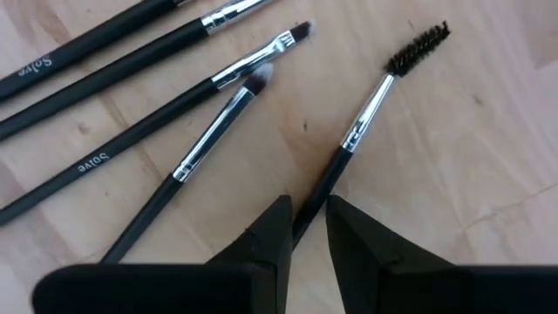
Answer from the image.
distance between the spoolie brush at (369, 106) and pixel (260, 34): 4.6 cm.
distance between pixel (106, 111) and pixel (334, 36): 8.1 cm.
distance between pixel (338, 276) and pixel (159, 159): 7.3 cm.
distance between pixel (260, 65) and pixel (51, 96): 6.9 cm.
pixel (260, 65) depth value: 9.6 cm.
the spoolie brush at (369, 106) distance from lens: 10.2 cm.
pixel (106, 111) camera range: 9.5 cm.
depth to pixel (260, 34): 9.3 cm.
